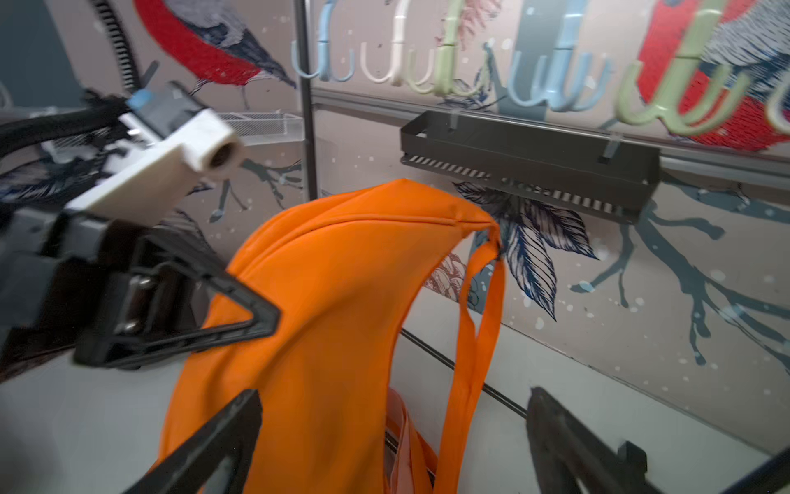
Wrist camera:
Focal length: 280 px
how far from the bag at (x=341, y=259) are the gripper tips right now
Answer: 9 centimeters.
